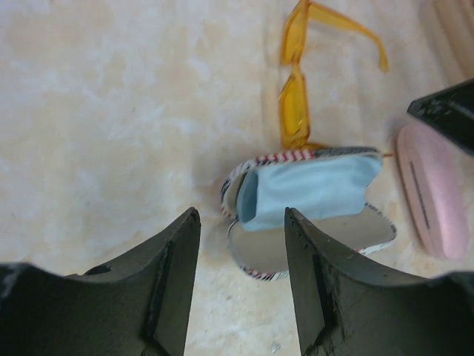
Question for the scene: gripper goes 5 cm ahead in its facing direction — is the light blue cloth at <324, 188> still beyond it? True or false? true
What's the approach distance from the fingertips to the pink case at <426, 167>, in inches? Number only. 5.0
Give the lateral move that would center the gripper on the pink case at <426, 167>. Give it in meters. 0.197 to the right
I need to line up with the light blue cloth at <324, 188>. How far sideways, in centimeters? 7.5 to the right
